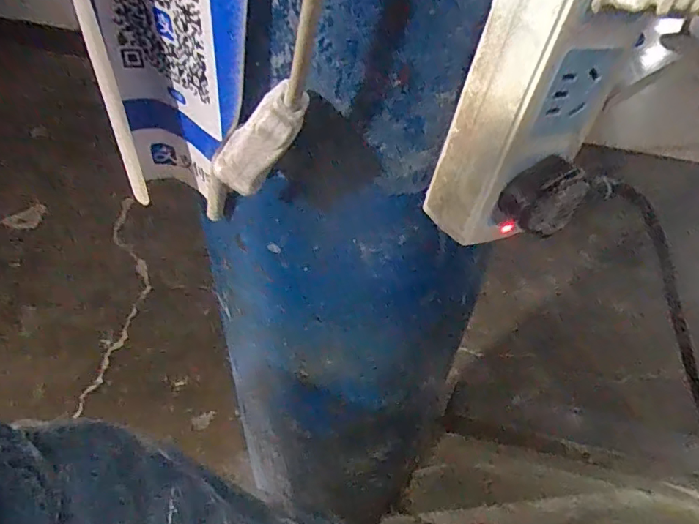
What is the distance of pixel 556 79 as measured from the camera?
0.176 m

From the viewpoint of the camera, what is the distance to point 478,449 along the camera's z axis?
2.128 ft

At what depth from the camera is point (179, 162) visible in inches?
11.49

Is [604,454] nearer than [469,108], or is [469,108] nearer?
[469,108]

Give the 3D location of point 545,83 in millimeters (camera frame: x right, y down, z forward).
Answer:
(67, -61, 174)

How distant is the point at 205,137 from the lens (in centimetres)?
25.9

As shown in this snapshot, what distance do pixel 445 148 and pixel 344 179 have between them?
49 millimetres

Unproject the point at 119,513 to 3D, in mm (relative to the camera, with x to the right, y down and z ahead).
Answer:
(-127, 139, 280)

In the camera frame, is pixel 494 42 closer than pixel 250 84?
Yes

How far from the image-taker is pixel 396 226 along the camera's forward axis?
252mm

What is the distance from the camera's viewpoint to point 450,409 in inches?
24.58

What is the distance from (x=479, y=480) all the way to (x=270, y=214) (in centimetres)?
51.8

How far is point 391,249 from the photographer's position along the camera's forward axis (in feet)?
0.866

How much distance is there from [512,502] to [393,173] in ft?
1.751

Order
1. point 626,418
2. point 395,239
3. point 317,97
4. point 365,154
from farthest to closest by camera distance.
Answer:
point 626,418
point 395,239
point 365,154
point 317,97

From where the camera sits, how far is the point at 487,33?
181mm

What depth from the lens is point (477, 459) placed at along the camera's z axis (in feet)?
2.112

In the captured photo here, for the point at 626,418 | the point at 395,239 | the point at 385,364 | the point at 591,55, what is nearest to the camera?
the point at 591,55

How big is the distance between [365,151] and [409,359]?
18.8 centimetres

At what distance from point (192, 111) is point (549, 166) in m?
0.169

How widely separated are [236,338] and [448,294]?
16.7cm

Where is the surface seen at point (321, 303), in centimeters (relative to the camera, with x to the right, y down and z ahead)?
(-1.7, 2.4, 29.9)

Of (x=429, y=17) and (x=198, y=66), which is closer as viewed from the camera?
(x=429, y=17)
